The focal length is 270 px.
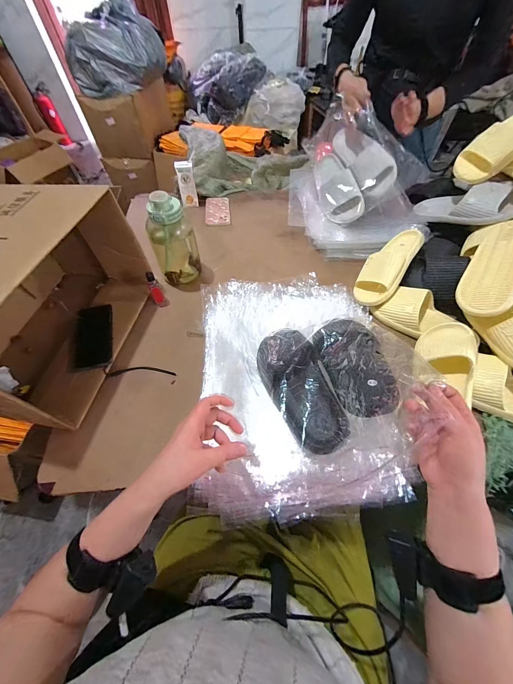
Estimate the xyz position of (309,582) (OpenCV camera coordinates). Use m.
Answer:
(0.097, 0.438, 0.485)

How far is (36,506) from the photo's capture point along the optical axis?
1.060 metres

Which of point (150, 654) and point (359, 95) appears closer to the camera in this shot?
point (150, 654)

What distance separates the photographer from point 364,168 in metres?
0.826

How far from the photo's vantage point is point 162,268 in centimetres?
71.9

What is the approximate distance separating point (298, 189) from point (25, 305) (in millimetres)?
939

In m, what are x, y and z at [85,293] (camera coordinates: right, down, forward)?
(-0.540, -0.153, 0.843)

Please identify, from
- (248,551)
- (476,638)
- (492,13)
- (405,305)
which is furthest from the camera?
(492,13)

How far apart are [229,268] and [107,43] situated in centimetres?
202.1

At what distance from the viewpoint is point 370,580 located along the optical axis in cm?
52.3

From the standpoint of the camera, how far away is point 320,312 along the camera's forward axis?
62.5 cm

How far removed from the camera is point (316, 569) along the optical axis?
1.627 feet

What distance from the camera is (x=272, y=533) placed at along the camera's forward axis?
0.554m

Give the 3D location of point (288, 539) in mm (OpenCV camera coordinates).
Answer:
(63, 396, 535)

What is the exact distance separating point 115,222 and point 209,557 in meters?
0.725

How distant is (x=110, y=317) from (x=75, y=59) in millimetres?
2131

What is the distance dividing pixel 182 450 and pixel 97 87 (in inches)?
96.44

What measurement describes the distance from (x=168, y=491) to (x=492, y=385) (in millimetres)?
590

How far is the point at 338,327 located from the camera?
1.568 feet

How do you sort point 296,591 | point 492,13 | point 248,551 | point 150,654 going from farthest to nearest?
point 492,13 → point 248,551 → point 296,591 → point 150,654

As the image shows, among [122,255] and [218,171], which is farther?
[218,171]

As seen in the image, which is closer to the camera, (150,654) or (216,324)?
(150,654)

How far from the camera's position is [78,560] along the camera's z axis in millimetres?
304
